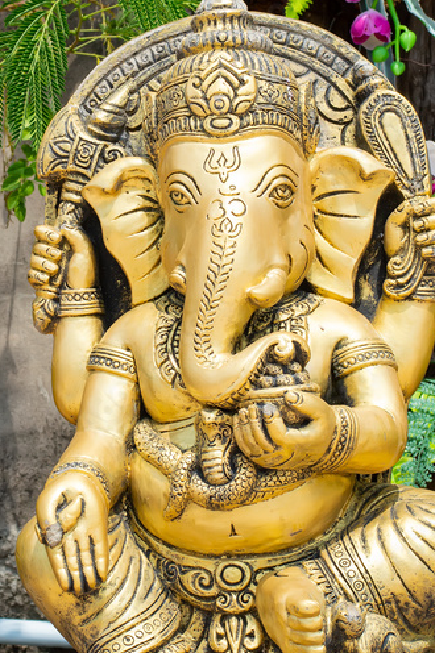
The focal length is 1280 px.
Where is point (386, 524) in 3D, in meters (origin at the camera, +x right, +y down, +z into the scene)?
(0.23, 0.26, 1.74)

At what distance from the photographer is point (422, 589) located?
1.71 metres

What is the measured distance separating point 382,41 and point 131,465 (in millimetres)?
1020

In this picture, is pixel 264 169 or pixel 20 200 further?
pixel 20 200

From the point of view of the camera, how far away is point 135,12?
234 cm

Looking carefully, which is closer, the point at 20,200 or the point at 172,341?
the point at 172,341

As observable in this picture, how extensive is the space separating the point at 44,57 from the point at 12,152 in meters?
0.20

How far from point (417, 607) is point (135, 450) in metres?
0.43

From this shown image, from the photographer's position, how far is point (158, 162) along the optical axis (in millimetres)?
1834

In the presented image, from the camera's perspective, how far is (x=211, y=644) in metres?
1.75

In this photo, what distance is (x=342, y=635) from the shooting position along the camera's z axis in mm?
1694

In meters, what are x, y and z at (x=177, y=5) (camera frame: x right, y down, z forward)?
(-0.08, -0.61, 2.38)

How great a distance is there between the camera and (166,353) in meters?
1.79

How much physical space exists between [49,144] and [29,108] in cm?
34

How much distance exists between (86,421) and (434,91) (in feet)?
3.61

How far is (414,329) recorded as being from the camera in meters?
1.87

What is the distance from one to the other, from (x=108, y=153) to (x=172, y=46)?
19 centimetres

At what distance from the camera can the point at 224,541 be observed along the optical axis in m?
1.74

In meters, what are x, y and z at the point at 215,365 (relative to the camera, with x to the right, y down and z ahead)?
(0.00, 0.05, 1.69)

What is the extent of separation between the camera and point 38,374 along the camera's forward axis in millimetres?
2785
